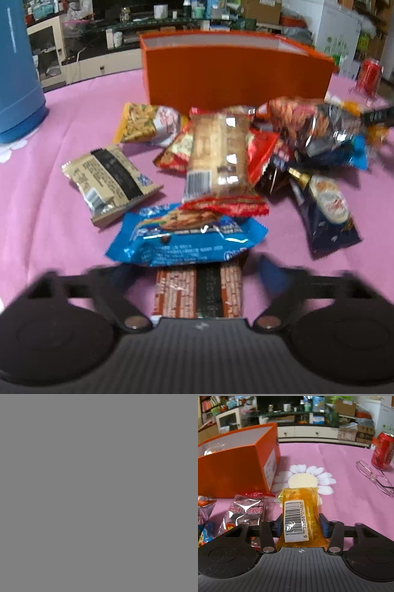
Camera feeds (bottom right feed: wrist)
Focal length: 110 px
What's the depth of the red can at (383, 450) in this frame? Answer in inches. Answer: ~9.0 inches
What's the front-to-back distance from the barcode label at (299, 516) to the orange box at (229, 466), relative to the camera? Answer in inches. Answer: ~1.4 inches
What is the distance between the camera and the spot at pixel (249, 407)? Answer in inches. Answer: ~47.6 inches
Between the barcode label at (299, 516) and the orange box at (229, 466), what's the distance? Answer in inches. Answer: ~5.2 inches
